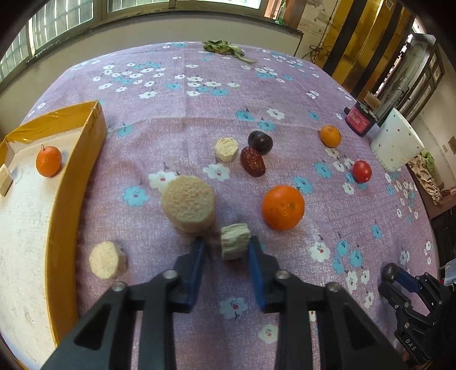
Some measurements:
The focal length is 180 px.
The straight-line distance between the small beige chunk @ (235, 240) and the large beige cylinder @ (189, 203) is 0.039 m.
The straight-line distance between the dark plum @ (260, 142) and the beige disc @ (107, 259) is 0.162 m.
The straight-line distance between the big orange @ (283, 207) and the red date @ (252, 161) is 0.053 m.
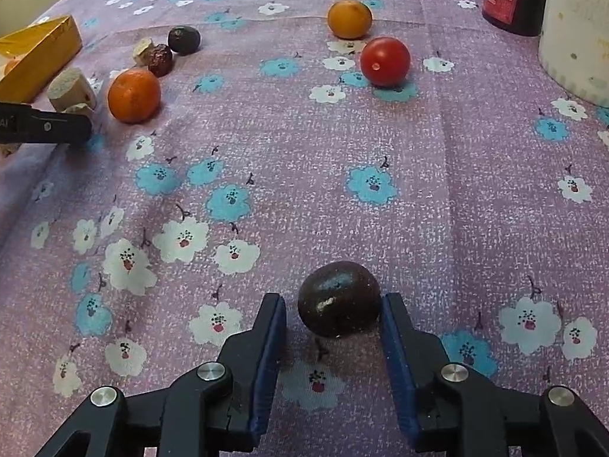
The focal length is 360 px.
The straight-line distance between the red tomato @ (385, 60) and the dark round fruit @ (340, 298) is 0.136 m.
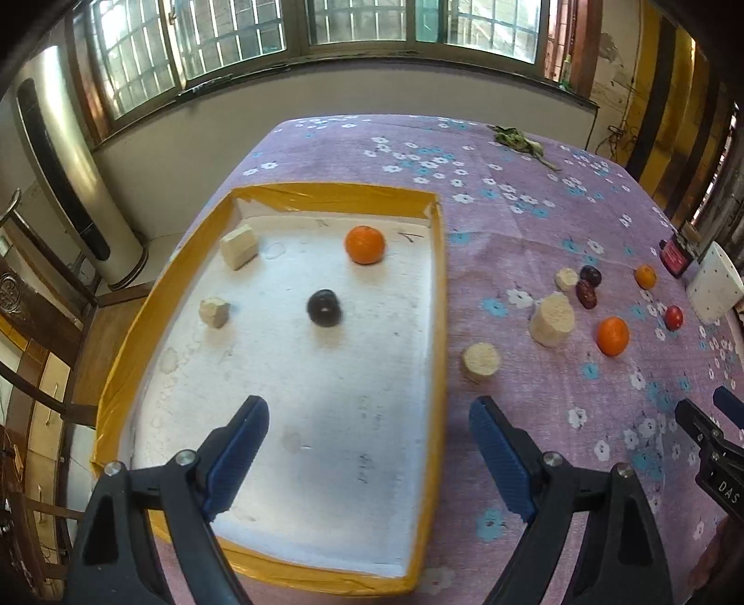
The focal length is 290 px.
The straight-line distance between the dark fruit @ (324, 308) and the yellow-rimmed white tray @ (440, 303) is 0.083 m.
